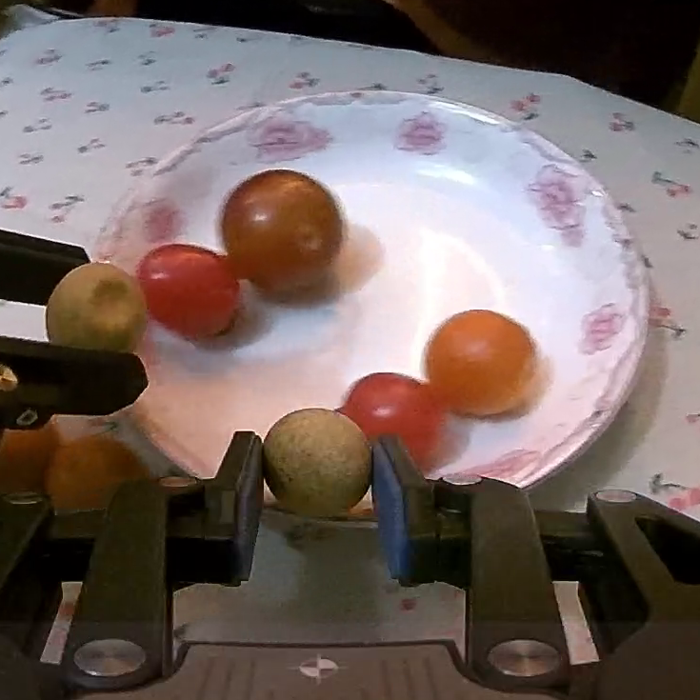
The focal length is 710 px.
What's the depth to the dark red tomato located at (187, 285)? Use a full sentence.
As far as I can tell, the dark red tomato located at (187, 285) is 8.6 in from the camera.
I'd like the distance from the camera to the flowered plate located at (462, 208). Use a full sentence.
As far as I can tell, the flowered plate located at (462, 208) is 10.6 in from the camera.
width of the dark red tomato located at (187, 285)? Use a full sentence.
Width-wise, the dark red tomato located at (187, 285) comes in at 1.4 in.
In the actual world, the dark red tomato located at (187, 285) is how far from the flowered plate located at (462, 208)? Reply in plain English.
Straight-line distance, the dark red tomato located at (187, 285) to the flowered plate located at (462, 208): 4.4 in.
